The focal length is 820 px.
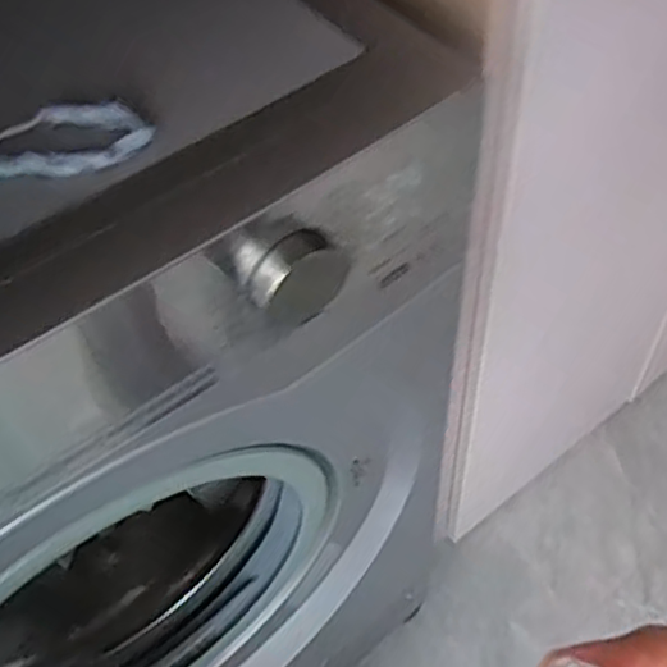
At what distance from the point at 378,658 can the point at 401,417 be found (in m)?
0.495

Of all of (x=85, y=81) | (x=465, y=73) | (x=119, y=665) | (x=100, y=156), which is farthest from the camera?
(x=119, y=665)

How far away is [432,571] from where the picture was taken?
3.589 ft

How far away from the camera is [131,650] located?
75.1 centimetres

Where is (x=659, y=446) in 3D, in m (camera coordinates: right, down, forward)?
(0.500, 0.171, 1.240)

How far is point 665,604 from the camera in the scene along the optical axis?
3.610 ft

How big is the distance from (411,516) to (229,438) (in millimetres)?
656

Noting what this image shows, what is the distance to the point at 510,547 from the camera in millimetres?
1140

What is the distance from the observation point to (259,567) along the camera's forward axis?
77.7 centimetres

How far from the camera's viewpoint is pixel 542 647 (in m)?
1.065

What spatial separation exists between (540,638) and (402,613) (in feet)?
0.607

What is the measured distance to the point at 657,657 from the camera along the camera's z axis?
13.55 inches

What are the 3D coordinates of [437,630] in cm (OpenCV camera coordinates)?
(13.4, 37.9, 106.6)

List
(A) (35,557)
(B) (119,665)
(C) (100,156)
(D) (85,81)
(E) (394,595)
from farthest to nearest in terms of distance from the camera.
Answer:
(E) (394,595), (B) (119,665), (D) (85,81), (A) (35,557), (C) (100,156)

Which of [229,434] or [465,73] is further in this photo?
[229,434]

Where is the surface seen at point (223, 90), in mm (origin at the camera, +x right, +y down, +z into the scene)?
(-79, -176, 583)

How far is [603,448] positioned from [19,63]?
3.259 feet

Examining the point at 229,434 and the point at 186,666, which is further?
the point at 186,666

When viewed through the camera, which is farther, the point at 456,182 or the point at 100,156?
the point at 456,182

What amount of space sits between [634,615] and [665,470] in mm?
233

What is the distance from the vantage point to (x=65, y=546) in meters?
0.504

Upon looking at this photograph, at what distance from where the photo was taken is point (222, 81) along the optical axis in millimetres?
581

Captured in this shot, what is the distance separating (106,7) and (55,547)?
0.351 meters
